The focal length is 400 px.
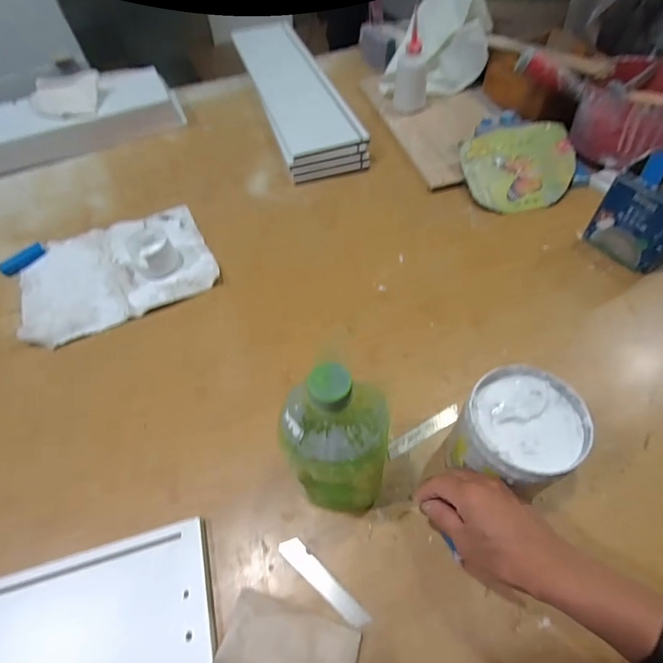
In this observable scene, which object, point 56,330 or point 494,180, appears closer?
point 56,330

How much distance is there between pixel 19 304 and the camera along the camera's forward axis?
58.4 centimetres

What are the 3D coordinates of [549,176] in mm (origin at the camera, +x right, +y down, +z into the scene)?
(359, -256, 663)

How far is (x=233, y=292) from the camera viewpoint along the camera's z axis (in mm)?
581

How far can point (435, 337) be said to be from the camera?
52.8 cm

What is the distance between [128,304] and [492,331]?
19.96 inches

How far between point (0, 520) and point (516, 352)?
2.014 ft

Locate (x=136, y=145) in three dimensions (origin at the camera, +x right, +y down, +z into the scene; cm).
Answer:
(-38.2, -36.5, 79.2)

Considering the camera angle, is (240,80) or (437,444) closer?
(437,444)

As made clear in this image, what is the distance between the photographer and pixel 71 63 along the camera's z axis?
1.63 metres

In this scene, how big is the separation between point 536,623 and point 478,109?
32.32 inches

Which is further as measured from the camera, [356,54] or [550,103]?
[356,54]

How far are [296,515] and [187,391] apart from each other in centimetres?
19.9

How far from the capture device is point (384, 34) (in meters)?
0.91

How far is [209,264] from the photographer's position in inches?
24.29

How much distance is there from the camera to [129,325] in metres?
0.56

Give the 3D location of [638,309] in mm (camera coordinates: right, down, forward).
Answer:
(403, -28, 528)

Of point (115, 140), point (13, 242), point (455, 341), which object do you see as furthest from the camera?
point (115, 140)

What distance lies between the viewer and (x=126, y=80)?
0.81m

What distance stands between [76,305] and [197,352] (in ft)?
0.68

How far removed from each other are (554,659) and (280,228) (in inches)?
23.82

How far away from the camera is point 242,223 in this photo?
65.5cm

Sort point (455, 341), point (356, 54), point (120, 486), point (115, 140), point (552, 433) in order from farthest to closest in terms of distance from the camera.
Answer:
1. point (356, 54)
2. point (115, 140)
3. point (455, 341)
4. point (120, 486)
5. point (552, 433)
